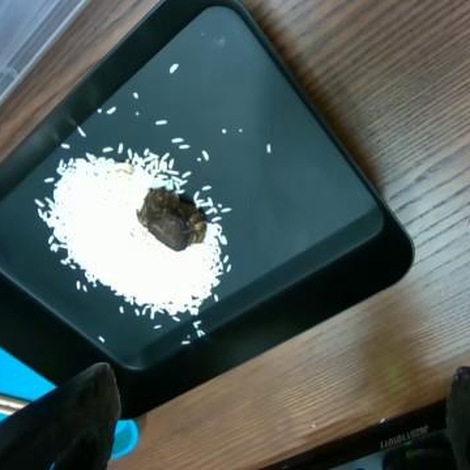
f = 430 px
**Question:** how far sideways is the black tray near column 317, row 250 from the tool tip
Answer in a sentence.
**Answer:** The left/right gap between the gripper fingers and the black tray near column 317, row 250 measures 0.9in right.

**Question:** At what distance from the camera does the black tray near column 317, row 250 appear? Answer in a sentence.
**Answer:** The z-distance from the camera to the black tray near column 317, row 250 is 11.3in.

